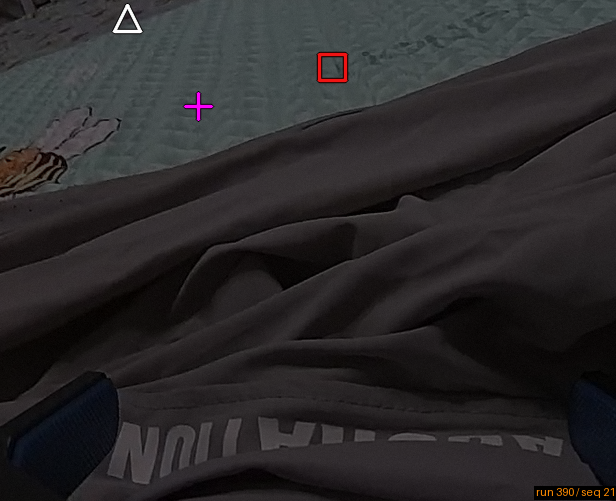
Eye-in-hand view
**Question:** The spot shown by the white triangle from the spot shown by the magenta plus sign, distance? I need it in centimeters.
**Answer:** 52.7 centimeters.

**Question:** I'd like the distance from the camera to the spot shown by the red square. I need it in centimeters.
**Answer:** 39.5 centimeters.

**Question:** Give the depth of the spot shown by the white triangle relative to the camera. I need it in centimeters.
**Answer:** 85.8 centimeters.

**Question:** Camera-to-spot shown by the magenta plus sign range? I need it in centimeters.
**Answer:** 41.1 centimeters.

